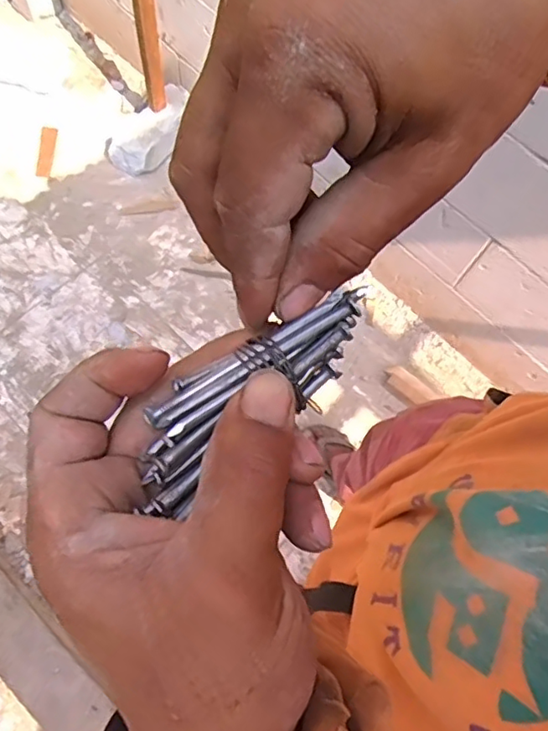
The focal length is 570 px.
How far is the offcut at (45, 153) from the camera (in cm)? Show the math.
Endpoints: (50, 127), (42, 178)
Physical size ≈ 14.4 cm
Size in pixels = sqrt((50 - 42)^2 + (178 - 127)^2) = 52 px
Depth = focal length * physical size / size in pixels = 570 * 14.4 / 52 = 157.8 cm
